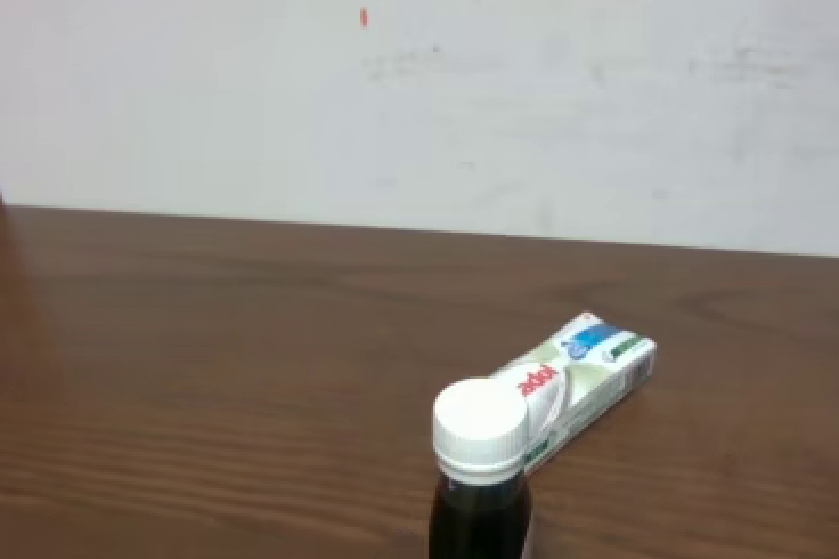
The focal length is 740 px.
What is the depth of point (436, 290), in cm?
53.7
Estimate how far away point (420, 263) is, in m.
0.57
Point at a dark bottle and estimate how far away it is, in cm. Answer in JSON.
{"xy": [484, 498], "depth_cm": 23.4}
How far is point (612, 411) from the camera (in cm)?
41.5
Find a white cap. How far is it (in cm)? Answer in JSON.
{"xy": [484, 432], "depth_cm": 22.6}
